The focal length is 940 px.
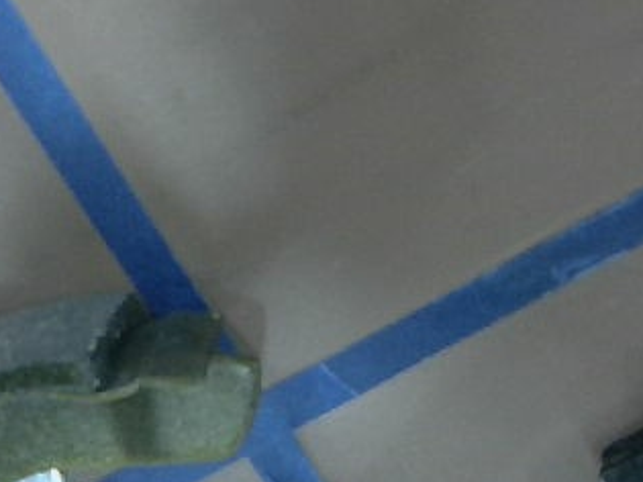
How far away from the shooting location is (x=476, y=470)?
194 mm

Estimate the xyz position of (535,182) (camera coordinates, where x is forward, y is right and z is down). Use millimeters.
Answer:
(178, 40, -11)

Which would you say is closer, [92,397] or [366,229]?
[92,397]

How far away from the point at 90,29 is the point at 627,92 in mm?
99

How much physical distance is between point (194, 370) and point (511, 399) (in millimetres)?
67

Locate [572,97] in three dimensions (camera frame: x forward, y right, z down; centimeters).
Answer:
(17.3, 4.7, -2.7)

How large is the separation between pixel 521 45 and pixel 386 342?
2.45 inches

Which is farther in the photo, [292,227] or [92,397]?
[292,227]

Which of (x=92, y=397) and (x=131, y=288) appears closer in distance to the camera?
(x=92, y=397)

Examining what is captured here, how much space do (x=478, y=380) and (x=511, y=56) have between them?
0.064m

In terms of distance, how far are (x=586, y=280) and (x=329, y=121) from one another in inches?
2.30

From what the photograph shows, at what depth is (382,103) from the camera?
17.3 centimetres

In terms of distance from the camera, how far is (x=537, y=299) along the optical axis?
0.184 metres

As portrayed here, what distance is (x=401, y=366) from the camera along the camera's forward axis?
18.8 centimetres

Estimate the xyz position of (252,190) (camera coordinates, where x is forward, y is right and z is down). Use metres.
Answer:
(0.178, -0.013, -0.009)

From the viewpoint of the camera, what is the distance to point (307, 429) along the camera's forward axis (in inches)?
7.56

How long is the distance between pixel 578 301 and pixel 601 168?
26 mm

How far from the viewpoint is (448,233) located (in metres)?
0.180

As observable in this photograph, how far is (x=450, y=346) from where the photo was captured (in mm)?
187

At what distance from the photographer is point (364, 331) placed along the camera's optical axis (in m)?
0.186

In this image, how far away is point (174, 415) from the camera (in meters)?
0.164
